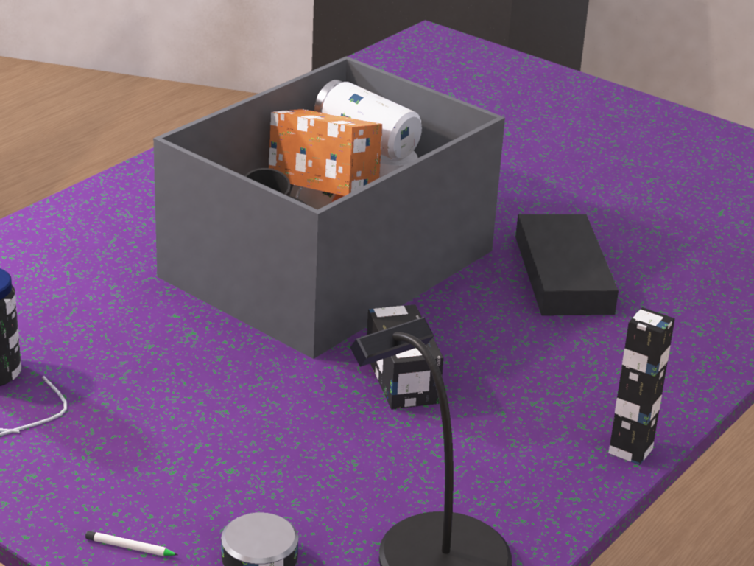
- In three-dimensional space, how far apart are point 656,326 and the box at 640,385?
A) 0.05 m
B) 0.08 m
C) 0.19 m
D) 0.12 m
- B
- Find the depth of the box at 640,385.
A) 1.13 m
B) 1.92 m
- B
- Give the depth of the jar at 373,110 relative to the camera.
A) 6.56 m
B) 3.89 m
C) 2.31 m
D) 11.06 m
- C
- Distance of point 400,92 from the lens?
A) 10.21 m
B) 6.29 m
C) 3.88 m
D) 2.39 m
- D
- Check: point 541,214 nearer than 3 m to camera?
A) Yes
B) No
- A
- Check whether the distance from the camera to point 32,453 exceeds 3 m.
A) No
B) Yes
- A
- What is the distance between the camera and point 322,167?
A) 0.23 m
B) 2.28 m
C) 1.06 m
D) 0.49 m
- B
